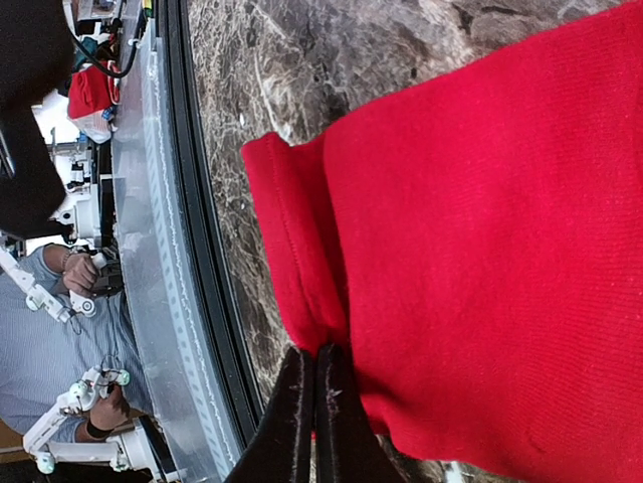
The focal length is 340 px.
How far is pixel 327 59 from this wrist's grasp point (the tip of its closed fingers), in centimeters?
7.9

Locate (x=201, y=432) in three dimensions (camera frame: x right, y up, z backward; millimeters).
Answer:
(-89, -153, -240)

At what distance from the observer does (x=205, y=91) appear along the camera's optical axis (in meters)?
0.156

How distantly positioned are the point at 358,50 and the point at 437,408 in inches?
3.26

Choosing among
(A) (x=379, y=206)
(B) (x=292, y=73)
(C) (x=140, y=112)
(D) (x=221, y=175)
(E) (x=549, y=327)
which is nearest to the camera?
(E) (x=549, y=327)

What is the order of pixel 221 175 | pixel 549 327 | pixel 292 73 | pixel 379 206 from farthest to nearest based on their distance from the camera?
pixel 221 175 → pixel 292 73 → pixel 379 206 → pixel 549 327

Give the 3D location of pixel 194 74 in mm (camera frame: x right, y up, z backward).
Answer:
(-65, 92, -167)

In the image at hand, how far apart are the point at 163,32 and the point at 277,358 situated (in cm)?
25.8

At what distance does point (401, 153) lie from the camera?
6.1cm

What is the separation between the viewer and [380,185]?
6.6cm

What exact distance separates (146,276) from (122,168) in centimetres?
20.5

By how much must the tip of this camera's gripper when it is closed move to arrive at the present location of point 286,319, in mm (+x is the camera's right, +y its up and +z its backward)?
(-7, 11, -4)

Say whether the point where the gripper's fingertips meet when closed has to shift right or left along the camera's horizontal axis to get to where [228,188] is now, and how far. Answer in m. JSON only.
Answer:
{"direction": "left", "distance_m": 0.036}

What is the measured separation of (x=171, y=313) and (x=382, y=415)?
0.213 meters

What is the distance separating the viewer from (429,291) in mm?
61

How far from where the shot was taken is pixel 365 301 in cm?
7.3

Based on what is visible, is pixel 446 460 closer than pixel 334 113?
Yes

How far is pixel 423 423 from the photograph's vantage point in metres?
0.065

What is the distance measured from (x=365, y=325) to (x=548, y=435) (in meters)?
0.044

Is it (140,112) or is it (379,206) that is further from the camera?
(140,112)

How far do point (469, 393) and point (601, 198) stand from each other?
0.041 m

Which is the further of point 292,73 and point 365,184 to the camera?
point 292,73

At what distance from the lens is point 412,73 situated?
0.064 meters

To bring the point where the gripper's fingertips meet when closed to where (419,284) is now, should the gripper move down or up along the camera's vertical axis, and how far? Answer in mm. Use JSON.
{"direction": "up", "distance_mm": 22}

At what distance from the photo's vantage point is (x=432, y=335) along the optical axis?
0.061 meters

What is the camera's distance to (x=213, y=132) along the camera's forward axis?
0.493ft

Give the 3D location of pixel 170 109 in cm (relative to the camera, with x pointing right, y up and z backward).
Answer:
(-9.8, 9.2, -21.3)
